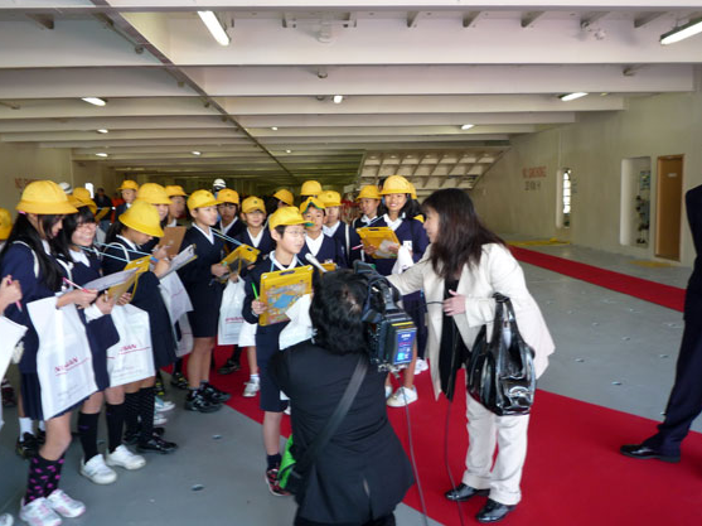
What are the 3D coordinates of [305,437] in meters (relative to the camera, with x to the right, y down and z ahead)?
(-0.14, 0.55, 1.62)

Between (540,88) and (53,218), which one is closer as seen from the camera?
(53,218)

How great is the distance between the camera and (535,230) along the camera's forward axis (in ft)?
49.9

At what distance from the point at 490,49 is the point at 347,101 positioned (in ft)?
13.2

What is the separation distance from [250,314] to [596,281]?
693 centimetres

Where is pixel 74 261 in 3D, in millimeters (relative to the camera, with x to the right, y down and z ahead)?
(-1334, -7, 2491)

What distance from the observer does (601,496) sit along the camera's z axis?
8.31 ft

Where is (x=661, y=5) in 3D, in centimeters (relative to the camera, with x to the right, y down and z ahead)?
(282, -234, 463)

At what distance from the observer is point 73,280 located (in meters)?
2.45

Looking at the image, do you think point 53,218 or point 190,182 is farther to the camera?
point 190,182

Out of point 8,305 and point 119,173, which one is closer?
point 8,305

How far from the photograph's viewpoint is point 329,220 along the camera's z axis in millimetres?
4733

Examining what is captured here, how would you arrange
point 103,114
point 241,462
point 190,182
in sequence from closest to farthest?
point 241,462 < point 103,114 < point 190,182

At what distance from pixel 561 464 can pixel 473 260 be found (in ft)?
4.67

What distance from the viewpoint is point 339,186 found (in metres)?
32.1

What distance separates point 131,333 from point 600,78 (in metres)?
8.35

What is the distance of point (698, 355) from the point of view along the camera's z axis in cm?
271

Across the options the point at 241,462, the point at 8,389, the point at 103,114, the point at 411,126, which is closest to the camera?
the point at 241,462

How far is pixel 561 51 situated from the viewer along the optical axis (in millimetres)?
6486

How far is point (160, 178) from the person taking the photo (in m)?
25.5

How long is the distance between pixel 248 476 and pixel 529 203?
1414 cm

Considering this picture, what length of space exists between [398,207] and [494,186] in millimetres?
14539

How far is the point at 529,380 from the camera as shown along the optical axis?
2.03 meters
